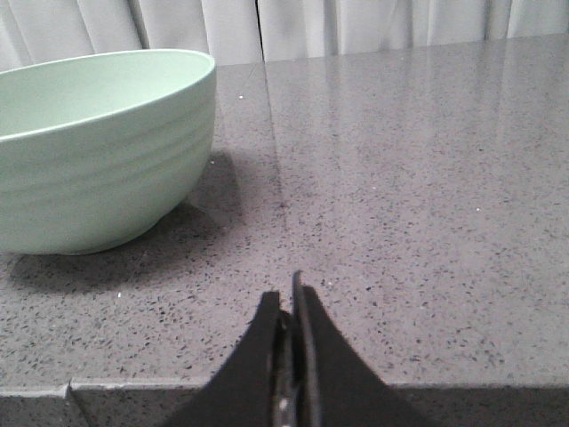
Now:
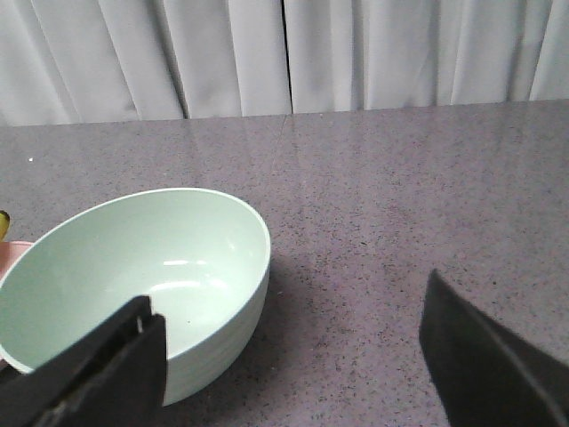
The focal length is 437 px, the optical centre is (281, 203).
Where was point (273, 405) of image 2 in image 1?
[222, 255]
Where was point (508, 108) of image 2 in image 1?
[487, 45]
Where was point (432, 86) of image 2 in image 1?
[407, 26]
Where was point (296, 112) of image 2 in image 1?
[267, 60]
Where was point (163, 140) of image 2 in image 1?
hidden
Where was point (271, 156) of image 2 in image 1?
[239, 87]
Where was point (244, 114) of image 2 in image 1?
hidden
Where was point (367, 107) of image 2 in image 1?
[341, 52]
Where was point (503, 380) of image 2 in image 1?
on the gripper
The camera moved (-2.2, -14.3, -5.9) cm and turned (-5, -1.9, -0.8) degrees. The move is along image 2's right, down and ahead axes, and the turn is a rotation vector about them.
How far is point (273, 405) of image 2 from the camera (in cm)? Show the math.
Same point in image 1: (222, 255)
Lens distortion: small
Corrected for the turn = (222, 255) rotated by (5, 1.9, 0.8) degrees = (237, 216)
Parallax in y = 216 - 405 = -189 px
Pixels from centre = 216 - 203 = 13 px
Depth = (focal length * move down - pixels from centre * move ahead) / parallax = (437 * (-14.3) - 13 * (-5.9)) / (-189) = (-6249.1 - (-76.7)) / (-189) = -6172.4 / (-189) = 32.7 cm
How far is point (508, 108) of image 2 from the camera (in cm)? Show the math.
Same point in image 1: (487, 45)
Lens distortion: small
Corrected for the turn = (487, 45) rotated by (5, 1.9, 0.8) degrees = (516, 0)
Parallax in y = 0 - 108 = -108 px
Pixels from centre = 0 - 203 = -203 px
Depth = (focal length * move down - pixels from centre * move ahead) / parallax = (437 * (-14.3) - (-203) * (-5.9)) / (-108) = (-6249.1 - 1197.7) / (-108) = -7446.8 / (-108) = 69.0 cm
